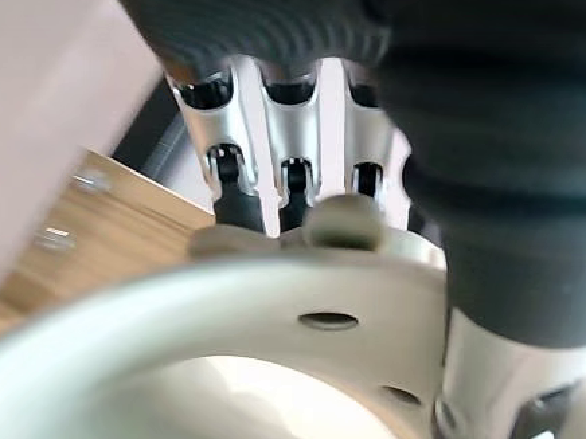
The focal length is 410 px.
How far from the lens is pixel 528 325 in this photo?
60mm

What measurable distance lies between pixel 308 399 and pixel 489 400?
0.257ft

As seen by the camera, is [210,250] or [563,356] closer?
[563,356]

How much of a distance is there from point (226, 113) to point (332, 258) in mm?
81

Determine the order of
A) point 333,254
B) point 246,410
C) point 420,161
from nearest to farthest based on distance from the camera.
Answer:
point 420,161 → point 333,254 → point 246,410

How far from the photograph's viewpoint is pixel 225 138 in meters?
0.153

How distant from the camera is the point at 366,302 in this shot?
9.1 centimetres

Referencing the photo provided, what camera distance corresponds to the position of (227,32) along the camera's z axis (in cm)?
7.2

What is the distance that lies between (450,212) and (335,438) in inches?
4.33

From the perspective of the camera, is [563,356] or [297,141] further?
[297,141]

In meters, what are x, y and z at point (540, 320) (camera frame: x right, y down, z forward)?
(0.039, 0.016, 0.058)

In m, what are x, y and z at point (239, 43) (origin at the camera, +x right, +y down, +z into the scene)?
(-0.009, -0.030, 0.073)

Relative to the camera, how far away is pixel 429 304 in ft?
0.278

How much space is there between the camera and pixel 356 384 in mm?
116

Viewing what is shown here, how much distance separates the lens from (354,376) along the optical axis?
0.113 metres

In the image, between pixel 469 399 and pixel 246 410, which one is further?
pixel 246 410

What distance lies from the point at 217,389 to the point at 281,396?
0.075 feet

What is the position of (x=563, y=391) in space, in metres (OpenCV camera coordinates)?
(0.052, 0.033, 0.070)

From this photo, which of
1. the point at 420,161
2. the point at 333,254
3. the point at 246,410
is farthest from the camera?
the point at 246,410

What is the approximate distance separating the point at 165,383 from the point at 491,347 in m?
0.099

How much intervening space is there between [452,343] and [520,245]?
0.032 meters

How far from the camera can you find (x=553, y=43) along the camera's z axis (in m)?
0.044

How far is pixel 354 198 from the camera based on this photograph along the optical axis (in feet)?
0.310
